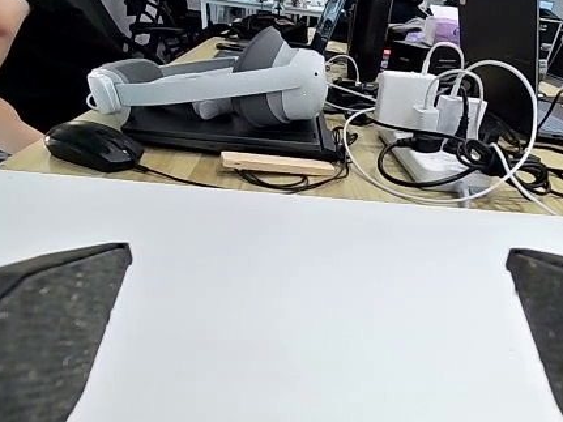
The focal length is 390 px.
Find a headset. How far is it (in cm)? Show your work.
Position in the image: (273, 85)
Endpoints: (91, 105), (324, 68)
Apparent size = sqrt((324 - 91)**2 + (105 - 68)**2) = 236 px
Real size ~ 29.7 cm
Distance = focal length * real size / apparent size = 390 * 29.7 / 236 = 49.1 cm
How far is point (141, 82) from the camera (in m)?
0.51
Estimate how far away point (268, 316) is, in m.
0.27
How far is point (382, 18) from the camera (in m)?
0.97
